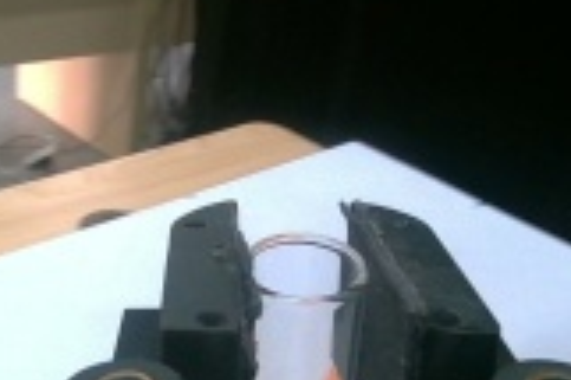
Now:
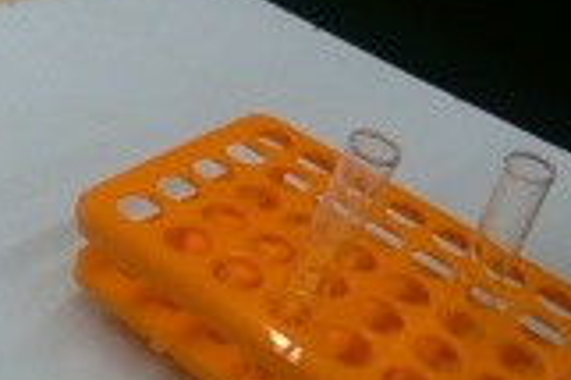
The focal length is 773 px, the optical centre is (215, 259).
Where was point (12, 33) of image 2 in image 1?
hidden
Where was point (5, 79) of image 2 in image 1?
hidden
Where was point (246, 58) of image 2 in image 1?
hidden
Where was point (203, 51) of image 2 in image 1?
hidden
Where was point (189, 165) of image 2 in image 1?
out of view
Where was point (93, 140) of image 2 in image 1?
hidden
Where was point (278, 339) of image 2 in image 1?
out of view
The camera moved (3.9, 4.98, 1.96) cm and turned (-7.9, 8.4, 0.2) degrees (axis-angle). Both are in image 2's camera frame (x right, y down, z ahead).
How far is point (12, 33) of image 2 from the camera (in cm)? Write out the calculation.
In image 1: hidden, so can't triangulate
Estimated depth ~ 47.4 cm
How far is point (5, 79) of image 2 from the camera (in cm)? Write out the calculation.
In image 1: hidden, so can't triangulate
Estimated depth ~ 42.8 cm
